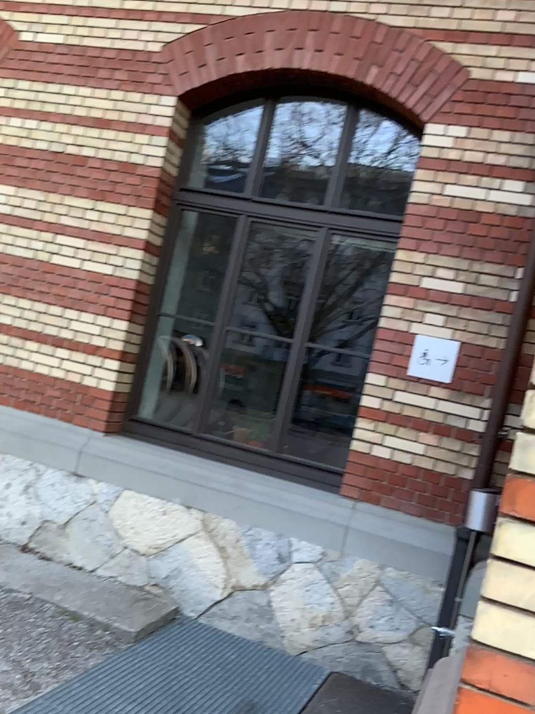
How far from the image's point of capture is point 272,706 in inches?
153

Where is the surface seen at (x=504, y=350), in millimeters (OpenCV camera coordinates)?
(1370, -34, 4639)

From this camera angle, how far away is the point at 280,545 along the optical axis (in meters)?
4.85

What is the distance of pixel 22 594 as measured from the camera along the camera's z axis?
4.53 m

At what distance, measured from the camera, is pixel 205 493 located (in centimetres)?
492

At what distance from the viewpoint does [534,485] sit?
127 centimetres

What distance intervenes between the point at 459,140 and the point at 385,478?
2.07 meters

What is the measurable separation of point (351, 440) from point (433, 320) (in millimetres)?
877

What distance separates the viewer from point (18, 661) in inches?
148

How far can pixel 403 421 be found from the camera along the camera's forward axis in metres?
4.81

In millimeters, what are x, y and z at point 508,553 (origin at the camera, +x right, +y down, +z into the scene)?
(374, 304, 1234)

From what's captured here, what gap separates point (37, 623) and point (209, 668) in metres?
0.96

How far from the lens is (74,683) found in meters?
3.66

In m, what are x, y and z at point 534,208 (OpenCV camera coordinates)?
(1.53, -0.85, 4.64)

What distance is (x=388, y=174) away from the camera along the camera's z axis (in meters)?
4.98
